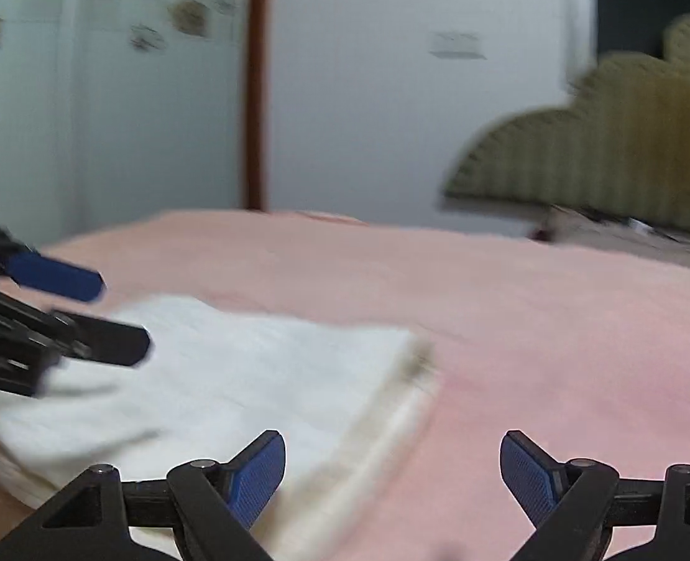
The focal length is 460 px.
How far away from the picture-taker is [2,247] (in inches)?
6.90

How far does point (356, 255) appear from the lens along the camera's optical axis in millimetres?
668

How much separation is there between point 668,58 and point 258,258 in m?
1.462

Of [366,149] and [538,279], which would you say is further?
[366,149]

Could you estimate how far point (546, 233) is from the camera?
1.330 metres

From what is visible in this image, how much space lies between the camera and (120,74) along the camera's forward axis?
3.942ft

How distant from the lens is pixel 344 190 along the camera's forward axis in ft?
5.922

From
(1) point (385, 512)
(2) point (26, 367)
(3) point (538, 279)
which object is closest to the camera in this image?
(2) point (26, 367)

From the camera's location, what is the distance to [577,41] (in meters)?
1.326

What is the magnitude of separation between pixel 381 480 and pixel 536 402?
0.136m

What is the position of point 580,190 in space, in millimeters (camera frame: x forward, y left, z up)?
(1395, -770, 318)

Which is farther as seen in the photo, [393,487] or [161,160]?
[161,160]

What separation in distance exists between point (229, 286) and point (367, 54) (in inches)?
54.70

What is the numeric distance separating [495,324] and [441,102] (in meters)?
1.333

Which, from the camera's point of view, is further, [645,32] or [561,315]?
[645,32]

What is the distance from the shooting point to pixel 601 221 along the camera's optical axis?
1.242m

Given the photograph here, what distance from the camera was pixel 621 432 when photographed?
10.03 inches

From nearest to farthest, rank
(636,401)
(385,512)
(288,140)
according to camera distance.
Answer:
1. (385,512)
2. (636,401)
3. (288,140)

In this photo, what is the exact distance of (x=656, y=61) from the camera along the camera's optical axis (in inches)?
46.20

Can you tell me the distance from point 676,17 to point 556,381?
5.495 ft

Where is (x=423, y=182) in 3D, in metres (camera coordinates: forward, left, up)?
(1.659, -0.279, 0.359)

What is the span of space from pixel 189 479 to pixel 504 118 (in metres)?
1.625

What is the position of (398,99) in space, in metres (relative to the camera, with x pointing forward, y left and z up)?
(1.621, -0.180, 0.669)
